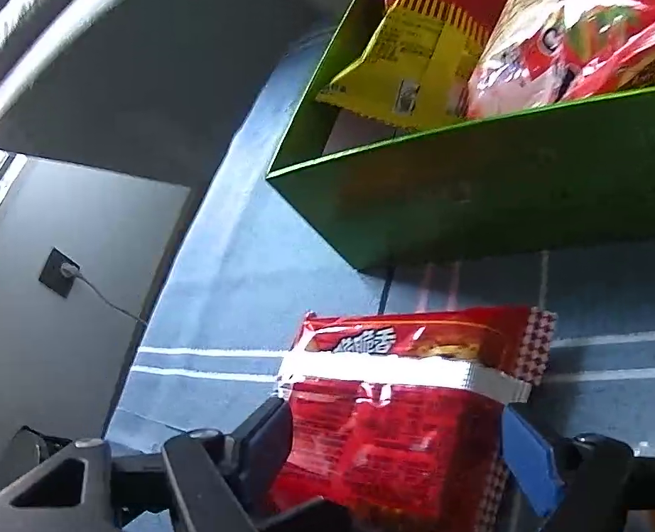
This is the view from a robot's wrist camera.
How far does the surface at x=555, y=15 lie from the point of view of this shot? I'd estimate 158 mm.
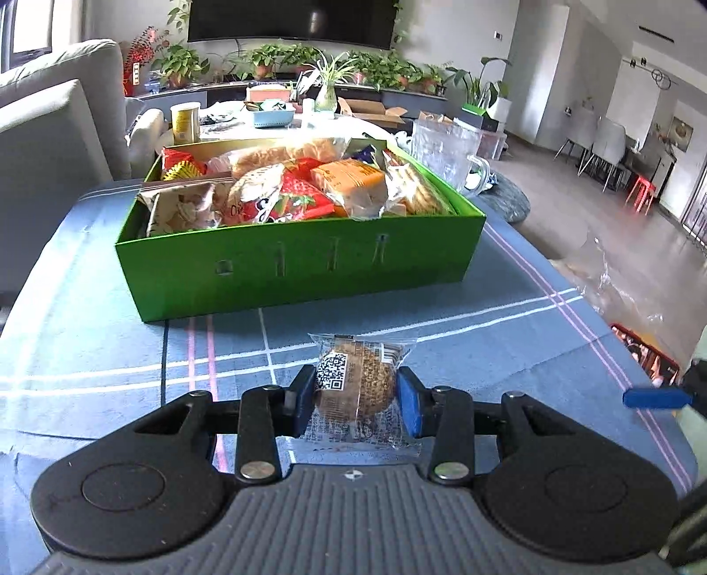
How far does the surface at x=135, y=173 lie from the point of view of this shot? I'd estimate 616 mm.
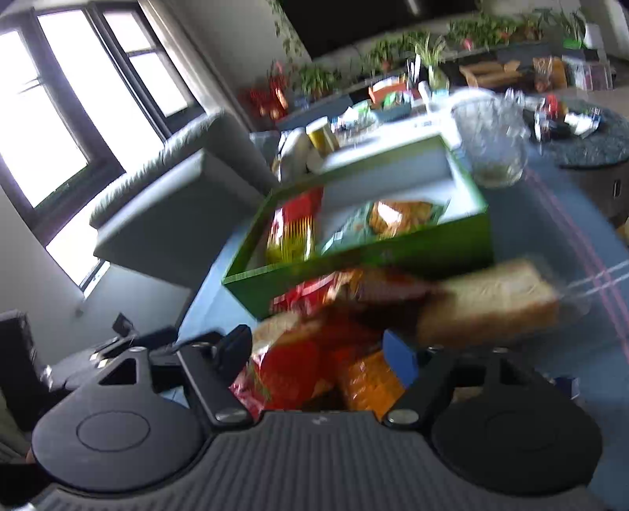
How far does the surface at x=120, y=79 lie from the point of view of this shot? I'd estimate 1322 mm.
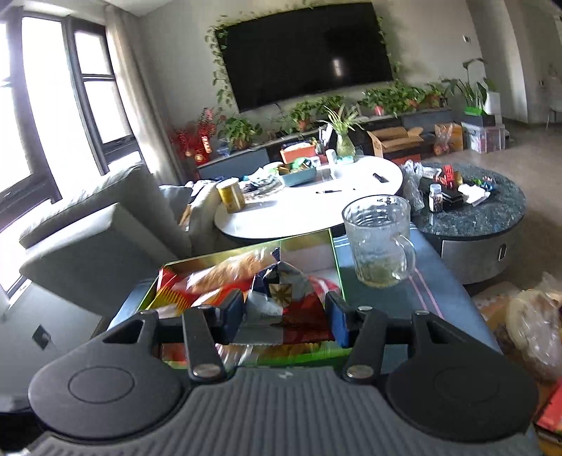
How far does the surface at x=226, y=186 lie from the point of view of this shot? I'd estimate 944 mm.
